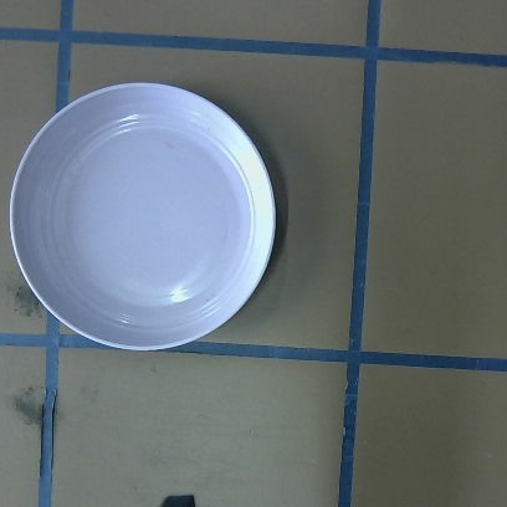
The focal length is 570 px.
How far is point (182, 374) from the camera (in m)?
0.46
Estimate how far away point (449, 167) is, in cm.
44.9
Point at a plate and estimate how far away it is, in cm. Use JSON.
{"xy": [144, 215], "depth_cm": 44.8}
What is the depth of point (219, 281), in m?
0.45
